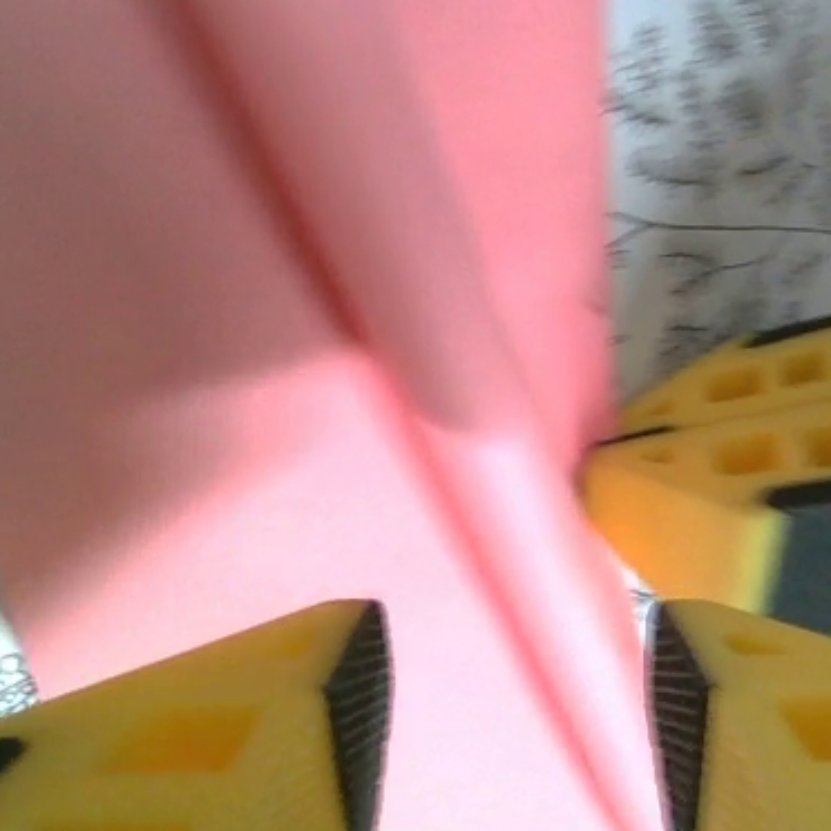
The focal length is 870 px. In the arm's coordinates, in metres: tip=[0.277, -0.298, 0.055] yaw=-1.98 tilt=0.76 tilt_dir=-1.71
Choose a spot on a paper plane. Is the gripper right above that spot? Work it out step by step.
Paper plane: pixel (228, 233)
Going straight down, the gripper lands at: (326, 511)
Offset right in the image ~ -0.011 m
Offset up in the image ~ 0.041 m
Image right, in the arm's axes = (cos(yaw), sin(yaw)) = (cos(-1.98), sin(-1.98)) = (-0.398, -0.917)
Image up, in the arm's axes = (-sin(yaw), cos(yaw)) = (0.917, -0.398)
Move = offset right * image right + offset up * image up = -0.011 * (-0.398, -0.917) + 0.041 * (0.917, -0.398) = (0.042, -0.006) m
Target = tip + move = (0.277, -0.298) + (0.042, -0.006) = (0.319, -0.304) m
Length of the move = sqrt(0.042**2 + (-0.006)**2) = 0.042 m
Lined up (within 0.02 m)? 0.042 >= 0.02, so no
